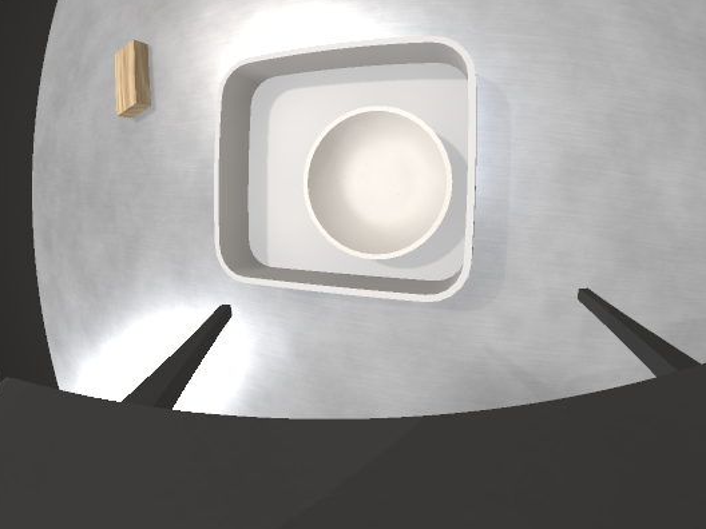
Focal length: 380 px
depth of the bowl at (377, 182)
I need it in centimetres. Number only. 23.2
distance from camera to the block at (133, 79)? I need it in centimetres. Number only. 27.5
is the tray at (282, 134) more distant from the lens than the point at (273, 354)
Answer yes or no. no
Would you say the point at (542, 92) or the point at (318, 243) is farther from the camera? point at (318, 243)
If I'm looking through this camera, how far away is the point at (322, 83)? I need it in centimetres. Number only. 23.6
